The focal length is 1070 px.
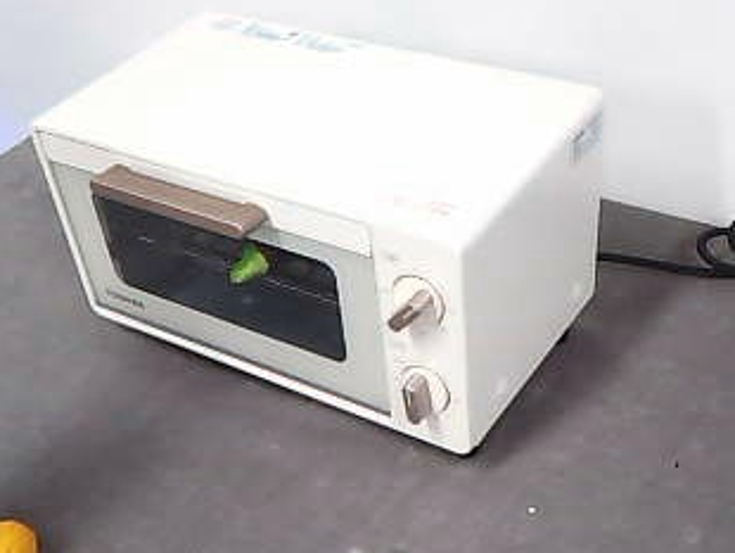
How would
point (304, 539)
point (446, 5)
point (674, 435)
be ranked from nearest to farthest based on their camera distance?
point (304, 539)
point (674, 435)
point (446, 5)

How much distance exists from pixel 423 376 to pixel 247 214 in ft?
0.507

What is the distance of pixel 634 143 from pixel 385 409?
1.191 feet

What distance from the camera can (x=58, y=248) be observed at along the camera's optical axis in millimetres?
1010

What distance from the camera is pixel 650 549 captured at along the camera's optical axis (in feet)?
2.229

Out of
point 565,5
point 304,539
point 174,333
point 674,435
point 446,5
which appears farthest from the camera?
point 446,5

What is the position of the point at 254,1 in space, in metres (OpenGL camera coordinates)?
(-0.111, 0.268, -1.084)

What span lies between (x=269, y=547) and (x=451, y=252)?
24.1 centimetres

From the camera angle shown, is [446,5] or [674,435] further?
[446,5]

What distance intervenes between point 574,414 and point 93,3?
2.430 ft

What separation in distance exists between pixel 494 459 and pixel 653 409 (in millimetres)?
126

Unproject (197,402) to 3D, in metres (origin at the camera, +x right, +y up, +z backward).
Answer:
(-0.132, -0.098, -0.826)

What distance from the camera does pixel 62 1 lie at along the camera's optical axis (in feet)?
4.060

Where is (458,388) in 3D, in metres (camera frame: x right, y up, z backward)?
(0.059, -0.072, -0.689)

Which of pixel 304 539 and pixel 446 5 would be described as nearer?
pixel 304 539

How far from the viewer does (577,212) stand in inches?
30.25

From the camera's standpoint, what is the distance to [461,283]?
0.636m

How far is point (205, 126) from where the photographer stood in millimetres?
760

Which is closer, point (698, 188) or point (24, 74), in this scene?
point (698, 188)

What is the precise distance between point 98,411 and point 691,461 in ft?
1.458

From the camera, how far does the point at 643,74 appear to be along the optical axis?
2.973ft

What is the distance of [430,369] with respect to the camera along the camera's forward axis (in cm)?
68.9

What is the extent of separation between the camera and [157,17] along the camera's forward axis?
1170 millimetres
